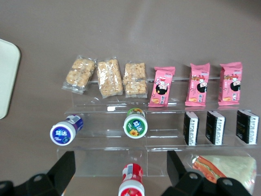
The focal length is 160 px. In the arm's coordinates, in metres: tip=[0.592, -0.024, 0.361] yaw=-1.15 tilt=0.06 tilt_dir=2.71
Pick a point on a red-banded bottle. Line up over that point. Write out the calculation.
Red-banded bottle: pixel (132, 186)
Going straight down, the gripper lands at: (134, 95)
Error right in the picture ≈ 0.000 m
Error up in the picture ≈ -0.152 m
Picture right, in the arm's axes = (cos(yaw), sin(yaw)) = (cos(-1.15), sin(-1.15)) = (0.408, -0.913)
Picture up, in the arm's axes = (-sin(yaw), cos(yaw)) = (0.913, 0.408)
Move = error right × picture right + error up × picture up = 0.000 × (0.408, -0.913) + (-0.152) × (0.913, 0.408) = (-0.139, -0.062) m
Target = tip + move = (0.592, -0.024) + (-0.139, -0.062) = (0.453, -0.086) m
Distance to move = √((-0.139)² + (-0.062)²) = 0.152 m
Already lined up (within 0.02 m)? 0.152 ≥ 0.02, so no
